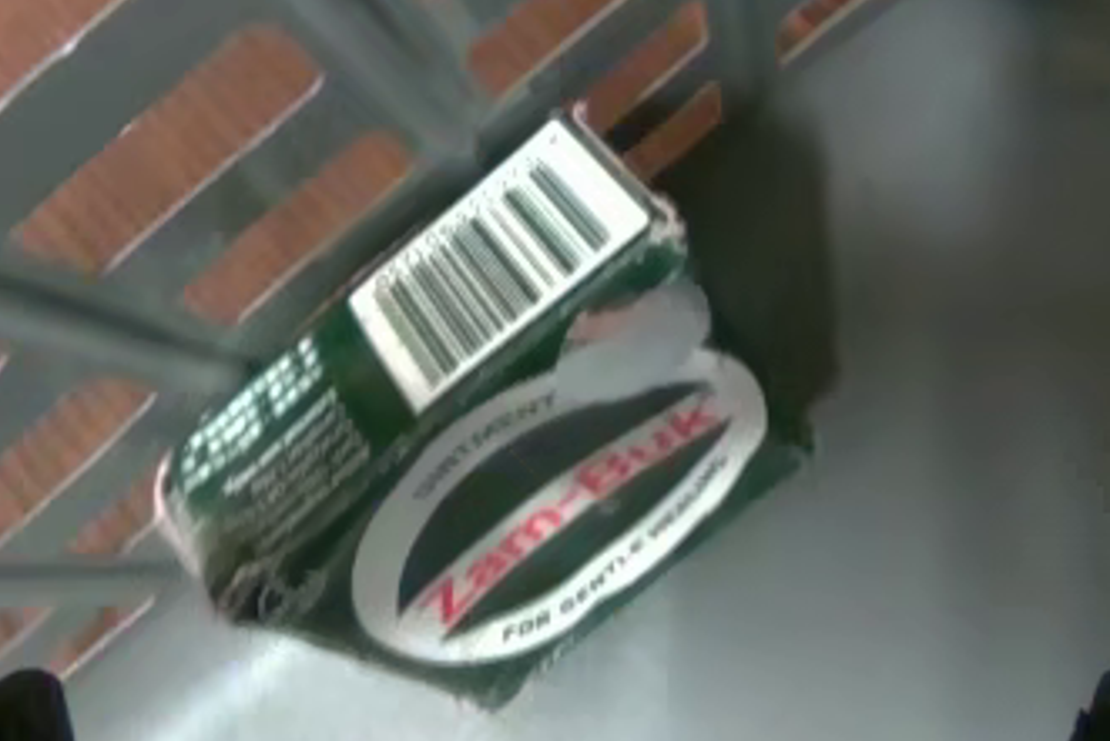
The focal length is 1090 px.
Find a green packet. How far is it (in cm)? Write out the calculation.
Pixel: (511, 430)
Edge pixels: (273, 626), (693, 277)
Span in pixels = √((693 - 273)² + (626 - 277)²) = 546 px
Actual span ≈ 5.8 cm
Depth = focal length × actual span / span in pixels = 1090 × 5.8 / 546 = 11.6 cm
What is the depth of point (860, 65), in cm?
16.2
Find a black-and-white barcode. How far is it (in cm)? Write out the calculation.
Pixel: (548, 216)
Edge pixels: (381, 354), (606, 169)
Span in pixels = √((606 - 381)² + (354 - 169)²) = 291 px
Actual span ≈ 2.9 cm
Depth = focal length × actual span / span in pixels = 1090 × 2.9 / 291 = 10.9 cm
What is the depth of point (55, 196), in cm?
7.9
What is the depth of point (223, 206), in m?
0.091
